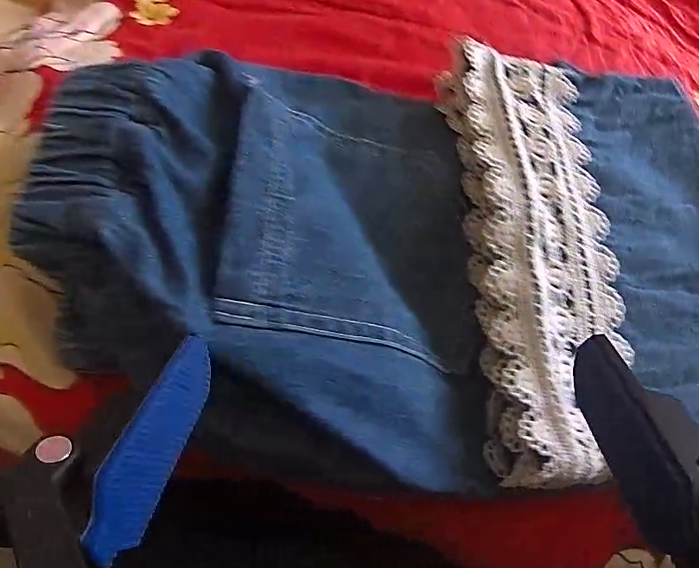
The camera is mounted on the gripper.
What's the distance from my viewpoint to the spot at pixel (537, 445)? 0.157m
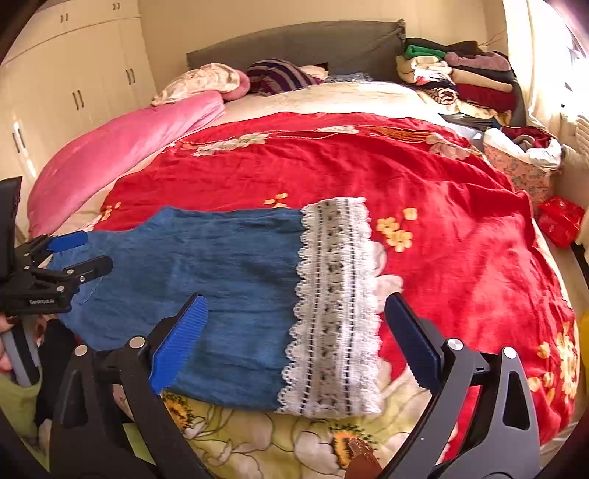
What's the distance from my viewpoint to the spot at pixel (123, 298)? 0.209m
